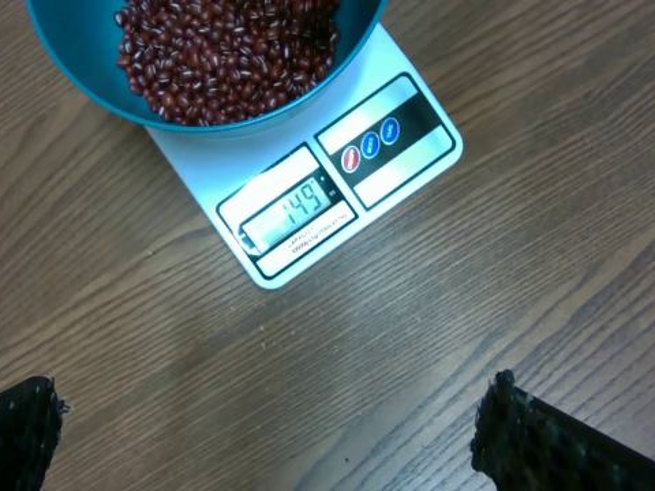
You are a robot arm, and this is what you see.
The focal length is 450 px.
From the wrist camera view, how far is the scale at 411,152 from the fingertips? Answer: 21.0 cm
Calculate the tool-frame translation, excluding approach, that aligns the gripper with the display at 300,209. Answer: right: 1.5 cm, down: 2.5 cm
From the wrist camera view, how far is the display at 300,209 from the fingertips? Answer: 18.1 cm
